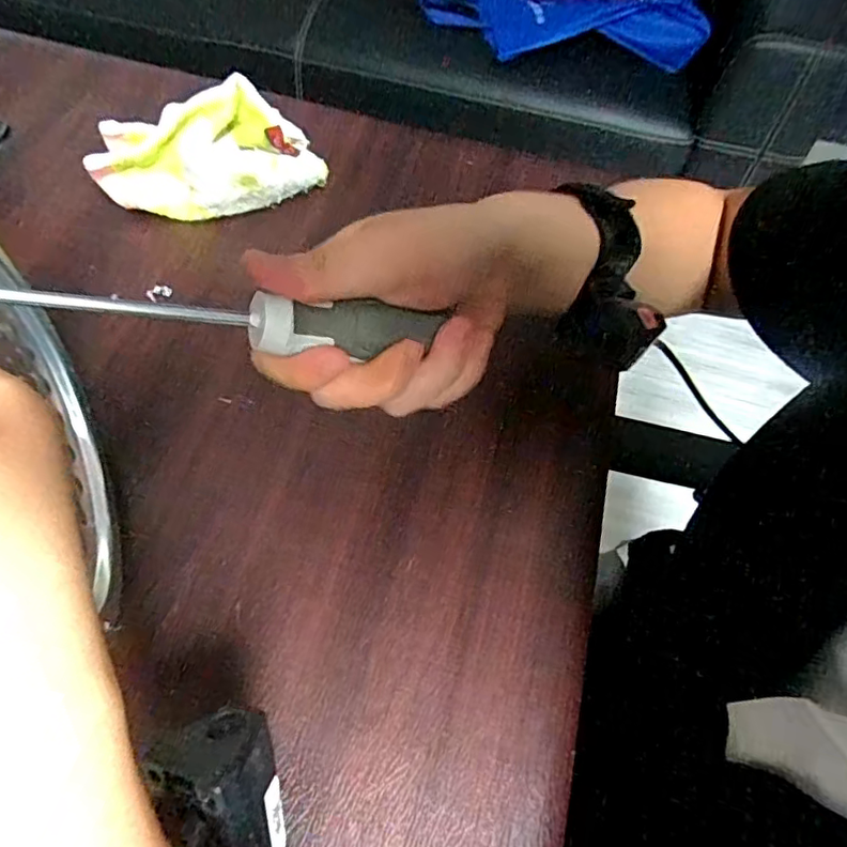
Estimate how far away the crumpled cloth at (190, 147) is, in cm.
44.8
